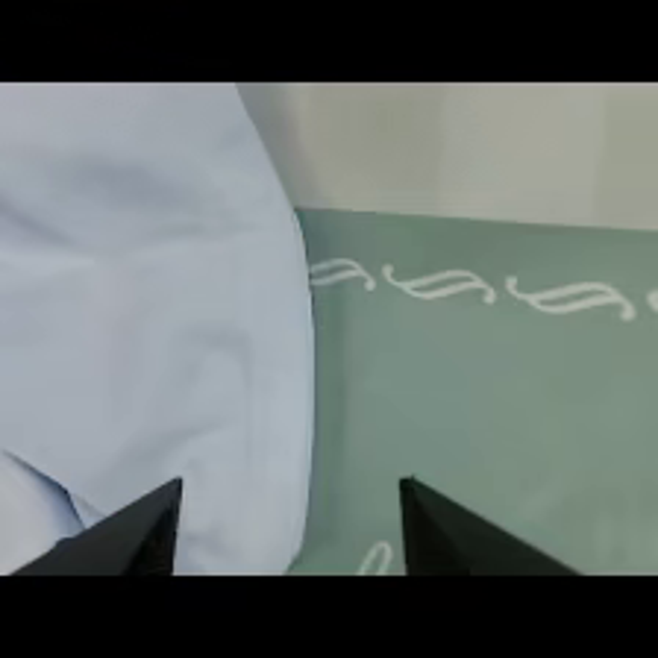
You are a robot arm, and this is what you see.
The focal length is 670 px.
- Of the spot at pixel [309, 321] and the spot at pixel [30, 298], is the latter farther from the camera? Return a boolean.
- True
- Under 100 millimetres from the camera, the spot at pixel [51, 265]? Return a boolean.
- False
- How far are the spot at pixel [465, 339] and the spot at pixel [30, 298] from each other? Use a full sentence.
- Between the spot at pixel [465, 339] and the spot at pixel [30, 298], the distance is 167 millimetres.
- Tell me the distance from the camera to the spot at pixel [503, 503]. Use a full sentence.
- The estimated depth of the spot at pixel [503, 503] from the camera is 205 millimetres.
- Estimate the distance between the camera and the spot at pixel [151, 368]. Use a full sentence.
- Seen from the camera, the spot at pixel [151, 368] lies at a depth of 248 millimetres.
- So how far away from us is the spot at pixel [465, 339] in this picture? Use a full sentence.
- The camera depth at the spot at pixel [465, 339] is 197 millimetres.
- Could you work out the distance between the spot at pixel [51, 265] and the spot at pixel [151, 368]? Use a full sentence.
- Measured point to point, the spot at pixel [51, 265] and the spot at pixel [151, 368] are 56 millimetres apart.
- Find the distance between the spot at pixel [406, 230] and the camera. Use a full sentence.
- The camera's distance to the spot at pixel [406, 230] comes out to 196 millimetres.
